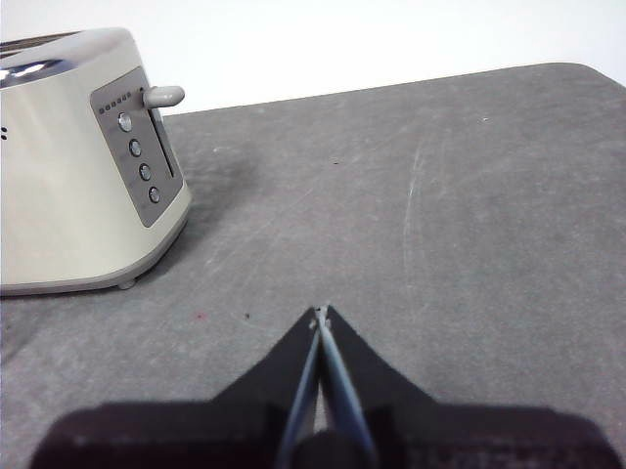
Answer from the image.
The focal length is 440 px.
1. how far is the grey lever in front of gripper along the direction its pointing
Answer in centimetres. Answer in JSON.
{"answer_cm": 26}
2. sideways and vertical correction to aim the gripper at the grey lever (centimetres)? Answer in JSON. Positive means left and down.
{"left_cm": 13, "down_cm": -5}
